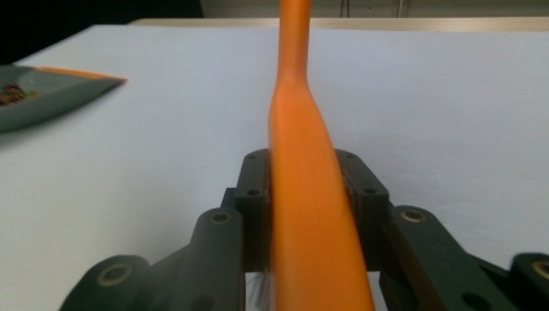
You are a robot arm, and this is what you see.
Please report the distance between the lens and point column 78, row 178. Around 8.3 inches
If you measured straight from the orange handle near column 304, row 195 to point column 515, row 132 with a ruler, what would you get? Around 6.9 inches
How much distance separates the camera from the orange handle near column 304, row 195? Around 3.3 inches
